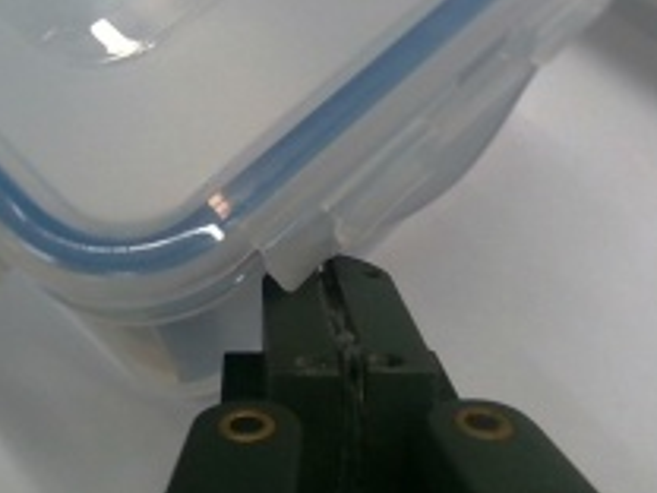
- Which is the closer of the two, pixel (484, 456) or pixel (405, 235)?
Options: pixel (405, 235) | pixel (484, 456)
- pixel (484, 456)
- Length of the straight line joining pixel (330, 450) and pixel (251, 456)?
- 0.015m
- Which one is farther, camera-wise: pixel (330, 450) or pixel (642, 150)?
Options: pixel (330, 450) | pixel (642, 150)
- pixel (642, 150)
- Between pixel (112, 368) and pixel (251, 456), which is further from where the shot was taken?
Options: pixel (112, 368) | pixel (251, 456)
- pixel (112, 368)
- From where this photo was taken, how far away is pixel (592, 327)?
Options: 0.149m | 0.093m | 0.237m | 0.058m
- 0.149m
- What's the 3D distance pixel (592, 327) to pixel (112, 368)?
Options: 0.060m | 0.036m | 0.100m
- 0.100m
